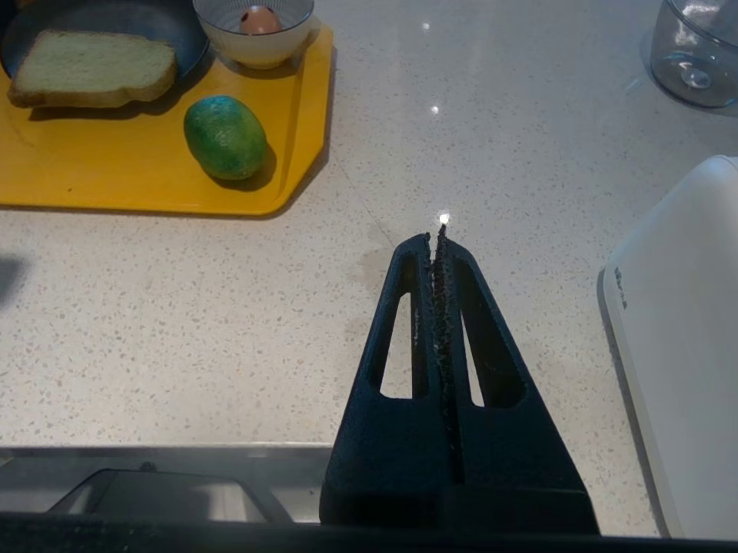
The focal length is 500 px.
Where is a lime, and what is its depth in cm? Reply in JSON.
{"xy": [221, 125], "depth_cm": 39.2}
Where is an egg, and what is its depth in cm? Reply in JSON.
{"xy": [259, 24], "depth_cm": 48.5}
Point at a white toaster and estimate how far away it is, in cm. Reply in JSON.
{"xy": [737, 275], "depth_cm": 25.4}
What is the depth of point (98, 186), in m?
0.43
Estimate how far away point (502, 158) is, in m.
0.46
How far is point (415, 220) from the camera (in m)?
0.42
